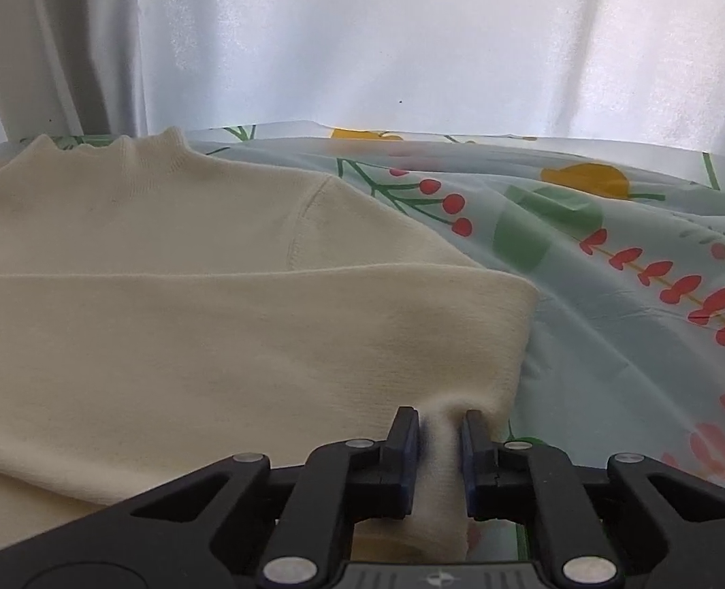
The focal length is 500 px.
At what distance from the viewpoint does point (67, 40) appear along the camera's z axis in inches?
12.50

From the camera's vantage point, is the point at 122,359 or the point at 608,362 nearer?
the point at 122,359

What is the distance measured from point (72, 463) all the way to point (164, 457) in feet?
0.107

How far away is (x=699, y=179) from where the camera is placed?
0.306m

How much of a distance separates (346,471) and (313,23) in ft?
1.082

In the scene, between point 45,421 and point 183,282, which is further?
point 183,282

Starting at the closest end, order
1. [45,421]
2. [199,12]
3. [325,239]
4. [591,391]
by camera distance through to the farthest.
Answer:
[45,421], [591,391], [325,239], [199,12]

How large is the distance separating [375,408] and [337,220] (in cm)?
11.7

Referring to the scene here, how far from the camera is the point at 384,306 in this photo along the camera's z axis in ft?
0.567

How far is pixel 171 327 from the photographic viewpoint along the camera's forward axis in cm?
17.7

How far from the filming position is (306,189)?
0.869 feet

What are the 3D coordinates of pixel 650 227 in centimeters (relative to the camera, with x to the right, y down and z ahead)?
(15.1, -3.7, 23.7)

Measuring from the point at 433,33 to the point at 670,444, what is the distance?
299mm

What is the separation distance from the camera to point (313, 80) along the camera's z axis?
36.1cm

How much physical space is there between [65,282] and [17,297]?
0.081 ft

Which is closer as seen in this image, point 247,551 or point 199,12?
point 247,551

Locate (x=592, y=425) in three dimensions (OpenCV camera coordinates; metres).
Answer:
(0.085, 0.049, 0.173)

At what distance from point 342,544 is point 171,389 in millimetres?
112

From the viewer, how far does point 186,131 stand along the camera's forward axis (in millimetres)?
386

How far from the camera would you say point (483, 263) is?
23.5 centimetres

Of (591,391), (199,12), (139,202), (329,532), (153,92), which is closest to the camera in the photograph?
(329,532)

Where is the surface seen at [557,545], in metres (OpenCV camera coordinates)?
(0.025, 0.033, 0.058)

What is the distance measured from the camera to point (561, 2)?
0.287 metres
